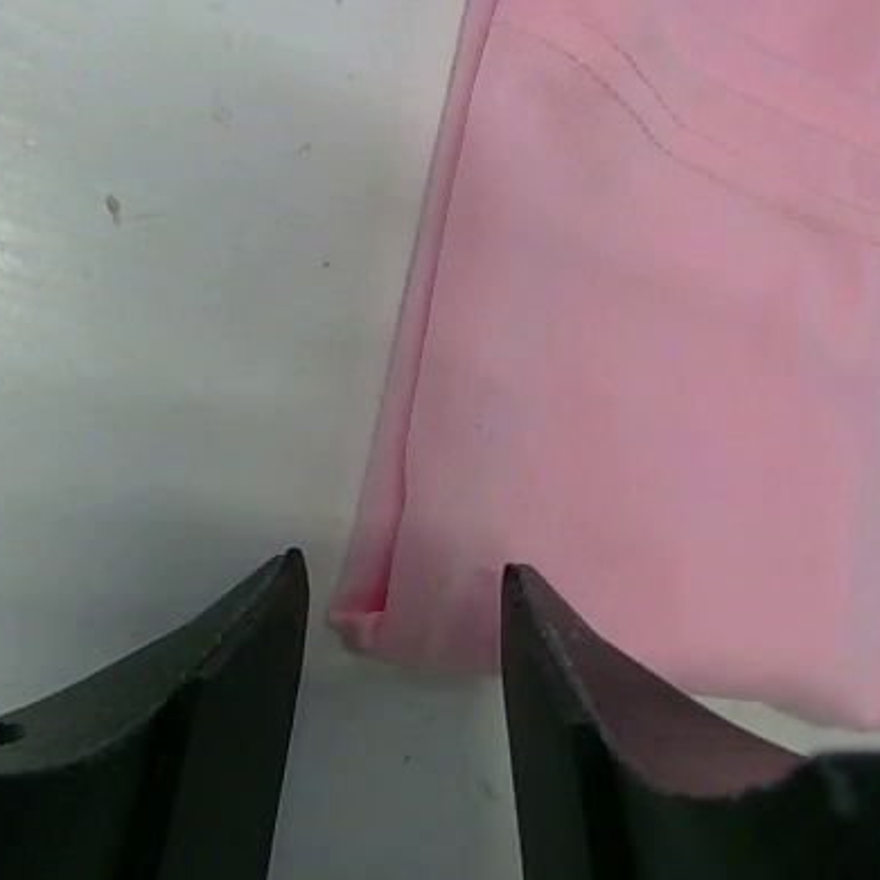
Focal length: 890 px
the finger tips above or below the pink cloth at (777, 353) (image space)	below
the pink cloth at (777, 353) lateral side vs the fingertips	right
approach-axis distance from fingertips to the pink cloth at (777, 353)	7.0 centimetres
